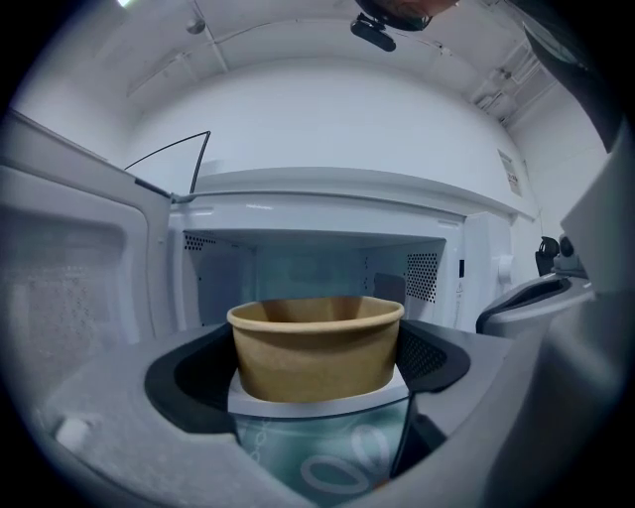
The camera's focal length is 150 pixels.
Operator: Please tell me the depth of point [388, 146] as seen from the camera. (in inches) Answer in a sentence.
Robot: Along the camera's viewing axis, point [388, 146] is 33.8in out.
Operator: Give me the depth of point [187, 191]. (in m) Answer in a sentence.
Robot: The depth of point [187, 191] is 0.649m.
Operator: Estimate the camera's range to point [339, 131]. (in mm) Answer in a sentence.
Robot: Point [339, 131] is at a depth of 861mm.
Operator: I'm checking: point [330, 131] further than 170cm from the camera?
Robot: no
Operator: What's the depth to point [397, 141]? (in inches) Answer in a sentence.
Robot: Point [397, 141] is at a depth of 34.0in.
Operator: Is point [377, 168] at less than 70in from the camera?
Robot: yes
